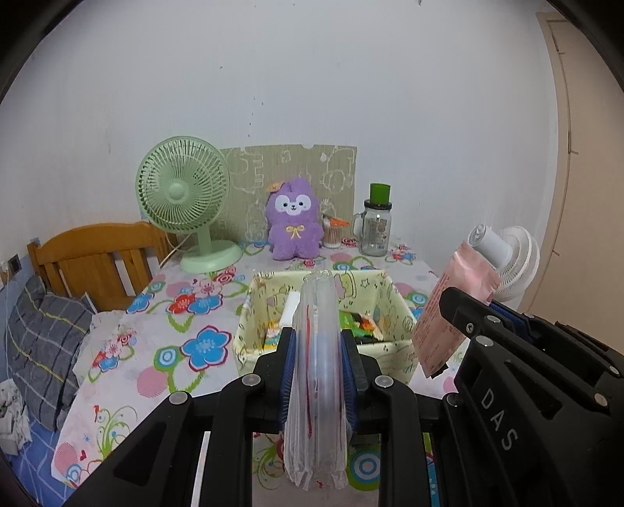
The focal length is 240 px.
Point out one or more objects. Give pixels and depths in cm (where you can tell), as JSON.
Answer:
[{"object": "green lid", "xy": [380, 194], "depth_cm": 55.0}, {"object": "purple plush", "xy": [295, 218], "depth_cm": 57.5}, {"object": "clear plastic pouch", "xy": [317, 390]}, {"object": "green fan", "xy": [183, 203], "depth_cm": 41.5}, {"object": "yellow cartoon-print fabric basket", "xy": [250, 335], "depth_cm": 25.0}, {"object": "wooden chair", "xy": [98, 261]}]

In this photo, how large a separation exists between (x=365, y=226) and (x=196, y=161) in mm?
425

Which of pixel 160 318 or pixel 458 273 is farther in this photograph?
pixel 160 318

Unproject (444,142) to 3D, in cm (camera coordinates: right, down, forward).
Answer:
(42.3, -42.2, 61.3)

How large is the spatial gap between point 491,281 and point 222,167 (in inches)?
18.64

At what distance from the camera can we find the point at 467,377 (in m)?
0.06

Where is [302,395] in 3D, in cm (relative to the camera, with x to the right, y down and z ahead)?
(-0.5, 5.0, 8.9)

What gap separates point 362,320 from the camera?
0.34 meters

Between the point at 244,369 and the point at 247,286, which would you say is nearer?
the point at 244,369

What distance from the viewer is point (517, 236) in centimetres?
60.3

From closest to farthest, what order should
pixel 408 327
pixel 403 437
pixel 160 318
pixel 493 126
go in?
pixel 403 437 < pixel 408 327 < pixel 160 318 < pixel 493 126

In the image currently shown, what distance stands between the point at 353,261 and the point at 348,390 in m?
0.53

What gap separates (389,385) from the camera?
0.07 meters

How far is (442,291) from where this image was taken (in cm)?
13.7

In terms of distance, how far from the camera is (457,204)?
2.366ft

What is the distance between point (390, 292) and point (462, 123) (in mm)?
711

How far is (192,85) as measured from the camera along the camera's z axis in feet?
1.49

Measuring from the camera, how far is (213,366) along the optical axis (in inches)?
11.84
